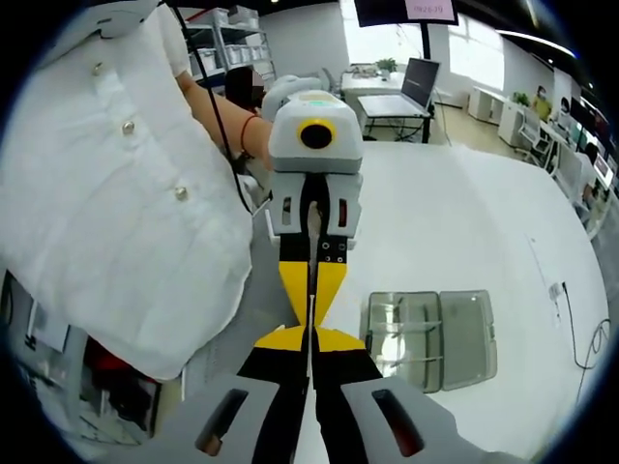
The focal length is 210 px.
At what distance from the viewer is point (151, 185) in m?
0.136

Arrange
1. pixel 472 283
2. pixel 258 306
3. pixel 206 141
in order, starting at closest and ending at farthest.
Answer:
pixel 206 141 < pixel 258 306 < pixel 472 283

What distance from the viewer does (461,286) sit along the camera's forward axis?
31.0 cm

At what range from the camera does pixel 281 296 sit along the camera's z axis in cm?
31.9

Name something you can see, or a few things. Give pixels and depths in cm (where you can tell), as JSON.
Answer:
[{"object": "open clear plastic box", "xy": [430, 337]}, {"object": "white table", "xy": [463, 203], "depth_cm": 44.1}]

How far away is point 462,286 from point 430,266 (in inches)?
3.24

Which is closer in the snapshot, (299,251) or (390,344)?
(299,251)

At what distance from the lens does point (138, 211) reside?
0.412ft

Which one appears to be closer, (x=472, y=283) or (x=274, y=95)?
(x=274, y=95)

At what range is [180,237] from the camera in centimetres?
16.4

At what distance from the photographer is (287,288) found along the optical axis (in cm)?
13.7

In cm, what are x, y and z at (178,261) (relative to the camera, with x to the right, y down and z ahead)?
(-12.2, 2.3, 16.0)

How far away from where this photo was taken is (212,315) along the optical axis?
19.2 cm

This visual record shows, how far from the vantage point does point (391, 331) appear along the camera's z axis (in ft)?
0.965

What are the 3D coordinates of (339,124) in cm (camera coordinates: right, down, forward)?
(2.1, -7.9, 12.7)

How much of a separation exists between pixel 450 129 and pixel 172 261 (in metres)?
3.732

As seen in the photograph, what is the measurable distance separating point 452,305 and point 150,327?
409 millimetres

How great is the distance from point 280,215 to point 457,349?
1.076 ft
